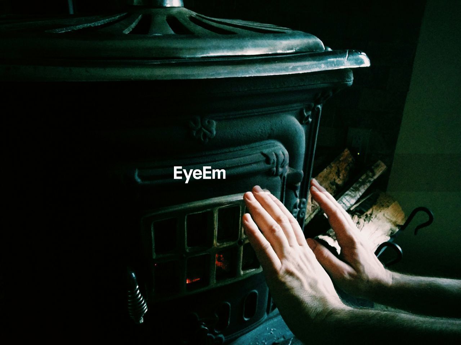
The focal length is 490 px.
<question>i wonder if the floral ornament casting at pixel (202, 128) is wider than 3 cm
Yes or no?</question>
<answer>yes</answer>
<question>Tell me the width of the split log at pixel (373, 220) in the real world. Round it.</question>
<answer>around 11 cm</answer>
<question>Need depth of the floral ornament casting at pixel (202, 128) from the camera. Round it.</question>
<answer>around 72 cm</answer>
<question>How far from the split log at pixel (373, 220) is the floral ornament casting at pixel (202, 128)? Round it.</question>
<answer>around 65 cm</answer>
